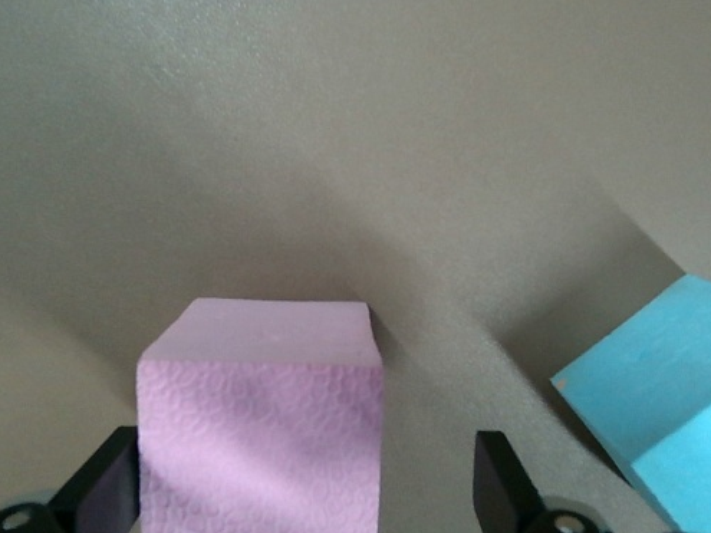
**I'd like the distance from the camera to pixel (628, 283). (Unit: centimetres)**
The camera is 19.9 cm from pixel (628, 283).

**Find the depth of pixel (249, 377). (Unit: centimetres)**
Approximately 13.0 cm.

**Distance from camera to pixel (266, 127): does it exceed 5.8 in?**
Yes

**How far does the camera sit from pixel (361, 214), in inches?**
About 7.5 in from the camera.

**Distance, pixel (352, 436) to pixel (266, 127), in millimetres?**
approx 105 mm

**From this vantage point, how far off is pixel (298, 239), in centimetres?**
It's 19.1 cm away.

